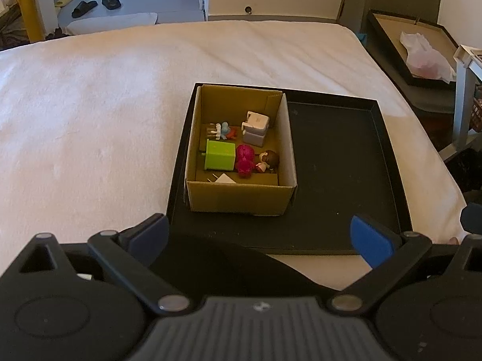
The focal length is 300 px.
Looking through the camera, the small doll @ <269, 158> is about 48 centimeters away.
The distance between the lens and the green block is 45 centimeters.
The width across the green block works out to 4 centimeters.
